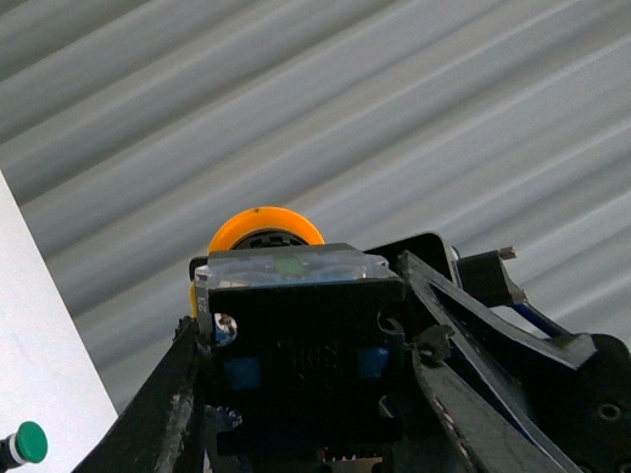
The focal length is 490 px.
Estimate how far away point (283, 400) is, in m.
0.09
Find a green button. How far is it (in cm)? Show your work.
Location: (29, 440)
Edge pixels: (31, 422), (31, 461)
Apparent size = 461 - 422 = 39 px
Real size ≈ 3.1 cm
Depth = focal length · real size / apparent size = 490 · 3.1 / 39 = 38.9 cm
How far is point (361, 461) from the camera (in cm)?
12.5
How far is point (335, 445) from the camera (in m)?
0.09
